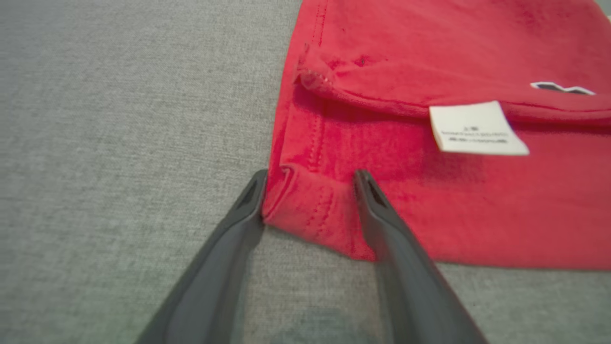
**Question:** What's the camera's distance to point column 488, row 326? Use centimeters. Roughly is fine.
**Answer:** 7 cm

**Question:** Which is at a greater distance from the camera, point column 151, row 141 or point column 371, row 296?
**Answer:** Point column 151, row 141

**Question:** Which is farther out, point column 101, row 237 or point column 413, row 154?
**Answer:** Point column 413, row 154

**Question:** How far is point column 413, row 154 from point column 371, row 296? Use centimeters. Roughly is fine.
**Answer:** 6 cm

**Question:** Distance between point column 73, row 303 and point column 101, row 237 please
Use centimeters. Roughly is fine.
**Answer:** 2 cm

